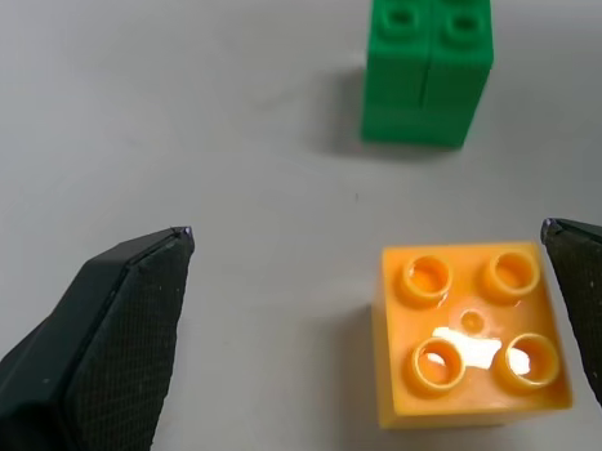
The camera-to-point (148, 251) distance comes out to 3.3in.
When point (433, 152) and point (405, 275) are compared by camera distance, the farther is point (433, 152).
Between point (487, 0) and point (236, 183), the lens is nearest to point (487, 0).
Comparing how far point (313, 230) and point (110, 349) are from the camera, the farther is point (313, 230).
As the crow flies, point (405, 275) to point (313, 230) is 1.9in.
